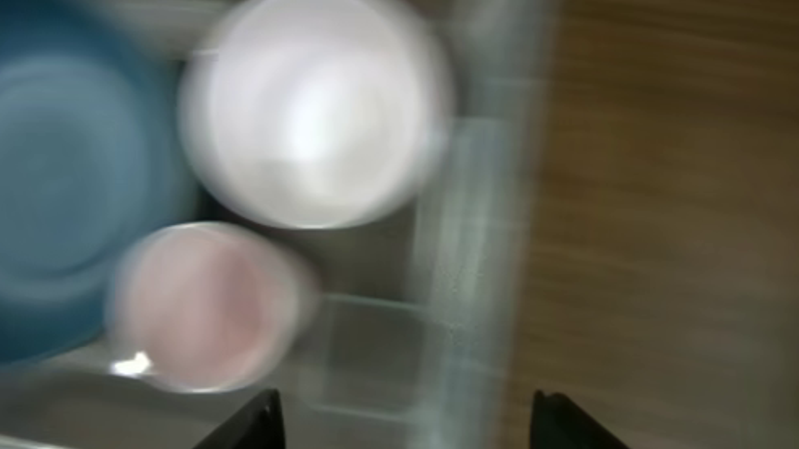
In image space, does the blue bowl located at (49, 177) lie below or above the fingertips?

In the photo, the blue bowl located at (49, 177) is above the fingertips.

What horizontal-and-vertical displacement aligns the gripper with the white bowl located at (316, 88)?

That's 2.3 inches left and 0.7 inches up.

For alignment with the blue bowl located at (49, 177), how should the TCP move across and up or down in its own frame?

Move 8.7 inches left and 1.3 inches down.

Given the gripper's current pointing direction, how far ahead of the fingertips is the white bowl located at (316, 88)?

About 8.7 inches along the axis.

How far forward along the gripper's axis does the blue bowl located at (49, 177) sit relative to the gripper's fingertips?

8.5 inches ahead.

